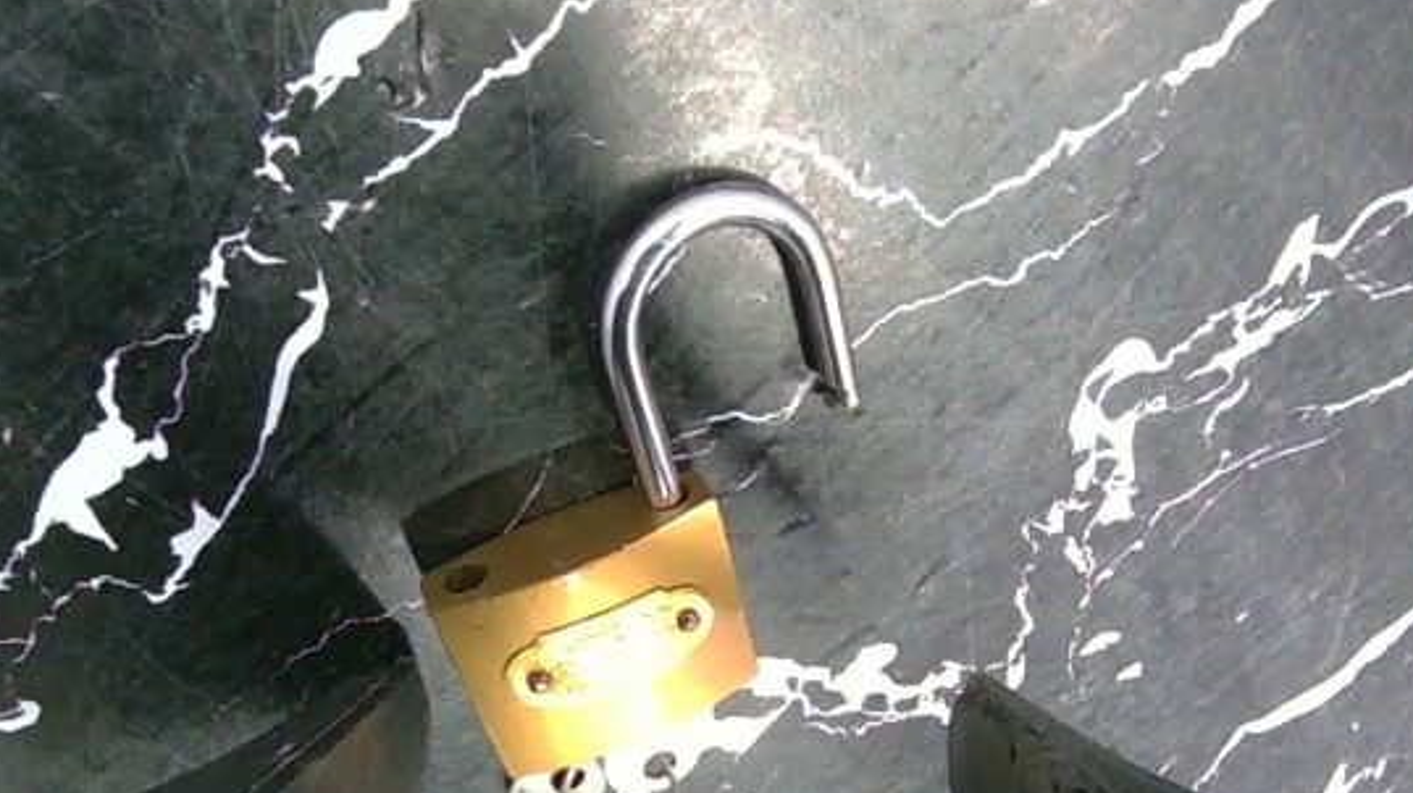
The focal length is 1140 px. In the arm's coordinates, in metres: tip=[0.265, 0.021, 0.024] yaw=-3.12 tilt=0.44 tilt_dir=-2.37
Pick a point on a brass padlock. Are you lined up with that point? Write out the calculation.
Brass padlock: at (586, 610)
Going straight down, the gripper lands at: (675, 678)
Gap right in the picture ≈ -0.012 m
Gap up in the picture ≈ 0.016 m
Picture right, in the arm's axes = (cos(yaw), sin(yaw)) = (cos(-3.12), sin(-3.12)) = (-1.000, -0.022)
Picture up, in the arm's axes = (-sin(yaw), cos(yaw)) = (0.022, -1.000)
Move = gap right × picture right + gap up × picture up = -0.012 × (-1.000, -0.022) + 0.016 × (0.022, -1.000) = (0.012, -0.016) m
New position = tip + move = (0.265, 0.021) + (0.012, -0.016) = (0.277, 0.005) m
Distance to move = √(0.012² + (-0.016)²) = 0.02000 m
Lined up (within 0.02 m)? 0.02000 ≥ 0.02, so no
